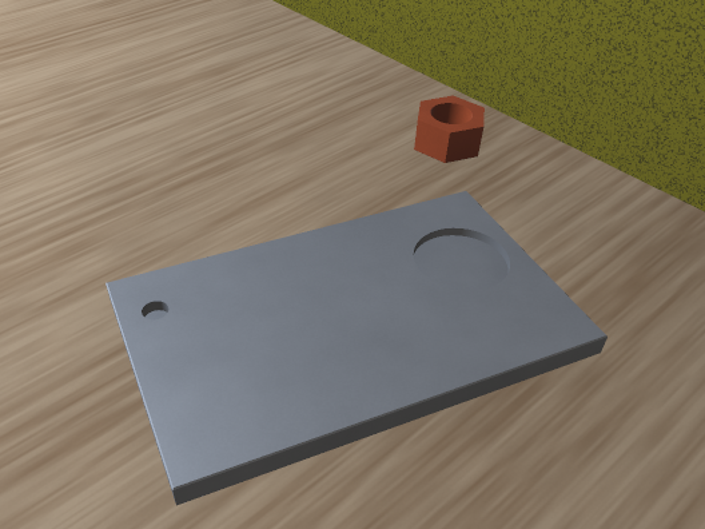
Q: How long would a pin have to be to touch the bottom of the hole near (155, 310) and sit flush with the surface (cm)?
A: 0.5
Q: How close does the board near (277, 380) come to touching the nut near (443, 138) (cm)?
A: 3.5
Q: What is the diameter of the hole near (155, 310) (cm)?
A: 1.0
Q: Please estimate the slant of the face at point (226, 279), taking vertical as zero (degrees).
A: 90
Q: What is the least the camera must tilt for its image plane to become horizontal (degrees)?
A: 49
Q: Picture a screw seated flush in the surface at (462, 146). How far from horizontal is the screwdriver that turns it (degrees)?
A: 0
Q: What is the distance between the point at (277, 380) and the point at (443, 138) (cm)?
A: 16.5
